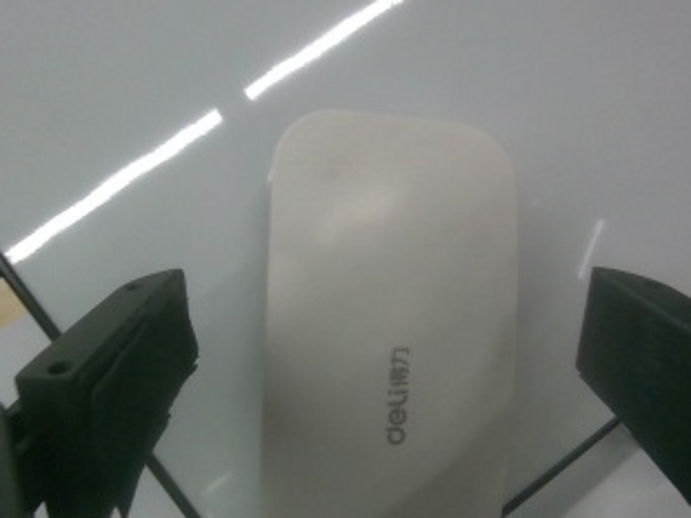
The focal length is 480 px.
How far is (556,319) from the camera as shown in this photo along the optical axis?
147mm

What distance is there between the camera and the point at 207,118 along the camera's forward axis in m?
0.125

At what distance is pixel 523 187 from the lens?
0.465 feet

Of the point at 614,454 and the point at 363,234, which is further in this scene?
the point at 614,454

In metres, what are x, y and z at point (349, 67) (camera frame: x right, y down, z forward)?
(0.001, -0.052, 0.132)

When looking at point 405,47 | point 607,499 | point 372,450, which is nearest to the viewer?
point 372,450

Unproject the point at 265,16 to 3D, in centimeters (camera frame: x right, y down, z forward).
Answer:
(-2.1, -6.5, 12.7)

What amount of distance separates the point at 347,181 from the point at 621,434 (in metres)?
0.141

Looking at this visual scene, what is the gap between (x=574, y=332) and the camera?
0.149 m

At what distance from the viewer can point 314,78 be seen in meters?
0.130

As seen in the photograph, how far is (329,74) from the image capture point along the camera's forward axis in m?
0.131

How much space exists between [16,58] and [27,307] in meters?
0.061

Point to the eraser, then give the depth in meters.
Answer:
[389,319], 0.116 meters

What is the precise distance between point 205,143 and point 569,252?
110 millimetres

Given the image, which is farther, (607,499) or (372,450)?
(607,499)

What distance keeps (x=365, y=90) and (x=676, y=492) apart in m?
0.164

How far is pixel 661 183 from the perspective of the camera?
0.502 ft

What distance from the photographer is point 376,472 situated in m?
0.113
